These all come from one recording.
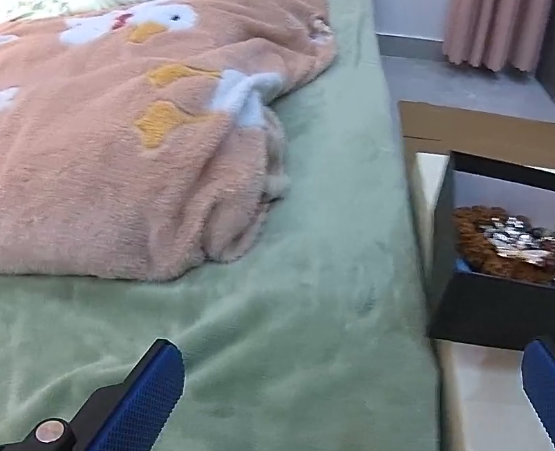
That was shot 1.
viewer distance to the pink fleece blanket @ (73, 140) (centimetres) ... 27
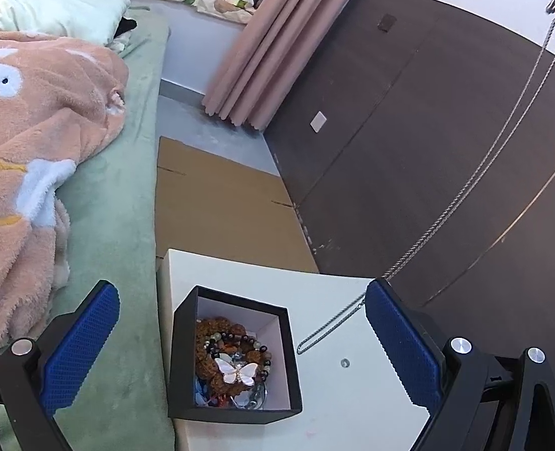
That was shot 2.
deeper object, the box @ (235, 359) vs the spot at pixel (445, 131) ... spot at pixel (445, 131)
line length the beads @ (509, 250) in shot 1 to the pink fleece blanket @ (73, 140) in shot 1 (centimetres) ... 30
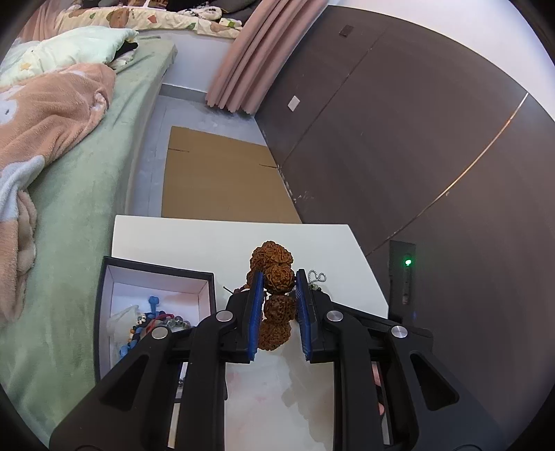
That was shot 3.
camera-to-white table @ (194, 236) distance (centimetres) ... 27
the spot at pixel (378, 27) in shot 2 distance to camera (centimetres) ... 124
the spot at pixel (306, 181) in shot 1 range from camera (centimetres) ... 36
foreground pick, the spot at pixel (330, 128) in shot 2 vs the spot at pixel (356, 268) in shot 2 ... spot at pixel (356, 268) in shot 2
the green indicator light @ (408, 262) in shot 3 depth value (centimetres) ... 18
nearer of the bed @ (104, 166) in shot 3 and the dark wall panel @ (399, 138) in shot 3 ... bed
